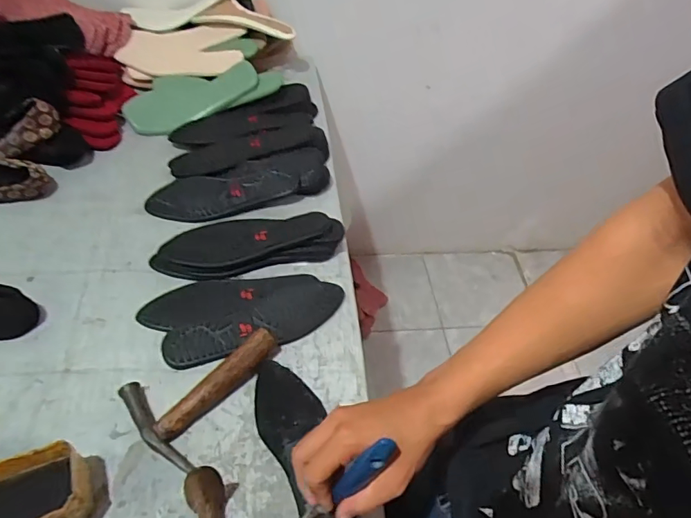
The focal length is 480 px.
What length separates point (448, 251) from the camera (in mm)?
1811

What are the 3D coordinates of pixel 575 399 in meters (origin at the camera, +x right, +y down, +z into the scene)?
(0.169, 0.103, 0.355)

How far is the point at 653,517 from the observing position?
24.6cm

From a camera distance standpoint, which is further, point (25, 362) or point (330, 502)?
point (25, 362)

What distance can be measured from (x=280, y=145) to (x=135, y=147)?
0.829 feet

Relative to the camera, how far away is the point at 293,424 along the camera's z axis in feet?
1.876

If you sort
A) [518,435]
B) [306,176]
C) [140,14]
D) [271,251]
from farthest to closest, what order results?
[140,14], [306,176], [271,251], [518,435]

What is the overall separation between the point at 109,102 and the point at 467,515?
85.6 centimetres

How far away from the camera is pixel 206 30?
3.135 feet

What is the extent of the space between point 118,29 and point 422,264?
3.952 ft

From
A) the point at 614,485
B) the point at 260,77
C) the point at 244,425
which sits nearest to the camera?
the point at 614,485

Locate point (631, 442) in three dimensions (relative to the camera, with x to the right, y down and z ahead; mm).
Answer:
(154, 99, 259)

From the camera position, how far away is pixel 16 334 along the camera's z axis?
0.611 metres

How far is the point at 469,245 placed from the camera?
181.4cm

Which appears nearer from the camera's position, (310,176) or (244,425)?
(244,425)

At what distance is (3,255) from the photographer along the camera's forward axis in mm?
675

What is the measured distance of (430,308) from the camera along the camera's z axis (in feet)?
5.457

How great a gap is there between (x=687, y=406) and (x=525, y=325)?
0.528ft

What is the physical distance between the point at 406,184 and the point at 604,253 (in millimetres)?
1244

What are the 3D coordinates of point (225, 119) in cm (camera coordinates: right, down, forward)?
(-22.0, -25.5, 88.1)

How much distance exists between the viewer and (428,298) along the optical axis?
168.9 centimetres

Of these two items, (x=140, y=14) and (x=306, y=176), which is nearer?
(x=306, y=176)

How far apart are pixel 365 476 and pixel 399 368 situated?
3.388 ft
